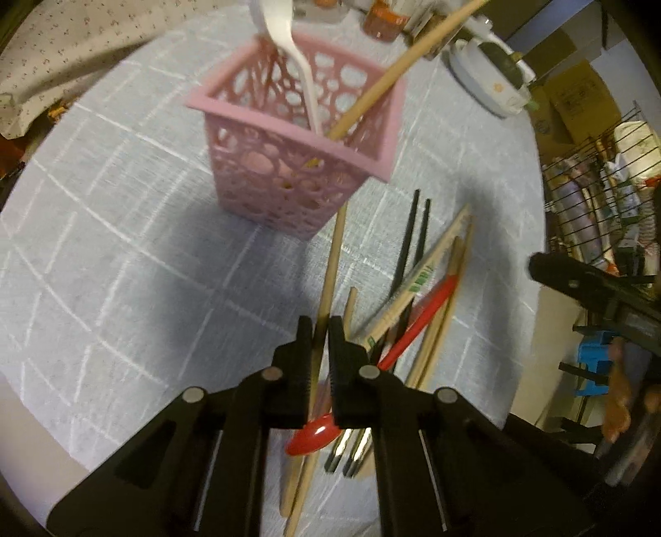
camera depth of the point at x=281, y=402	6.7 centimetres
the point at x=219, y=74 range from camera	7.1 centimetres
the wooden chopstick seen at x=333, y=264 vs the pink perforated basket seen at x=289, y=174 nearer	the pink perforated basket
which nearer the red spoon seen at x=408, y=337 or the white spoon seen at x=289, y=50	the white spoon
